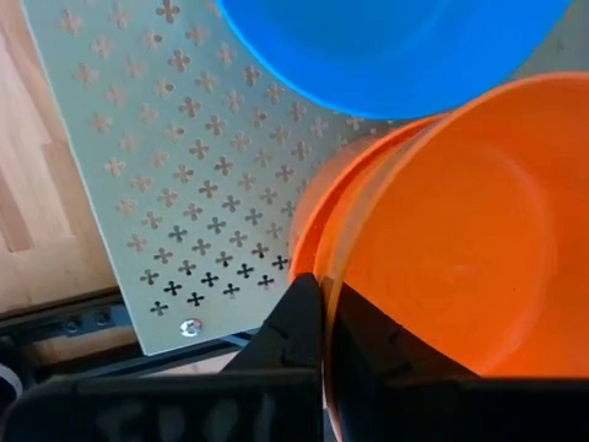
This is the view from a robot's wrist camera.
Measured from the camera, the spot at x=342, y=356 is 8.1 cm away.
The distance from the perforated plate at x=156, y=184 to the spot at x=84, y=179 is 2.6 cm.
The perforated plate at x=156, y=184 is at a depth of 15.2 cm.
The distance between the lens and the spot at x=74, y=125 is 13.8 cm.
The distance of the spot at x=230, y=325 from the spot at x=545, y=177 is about 14.0 cm.
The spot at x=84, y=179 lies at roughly 14.5 cm from the camera.
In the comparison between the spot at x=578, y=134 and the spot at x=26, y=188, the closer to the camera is the spot at x=578, y=134.
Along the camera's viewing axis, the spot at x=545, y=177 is 13.5 cm out.
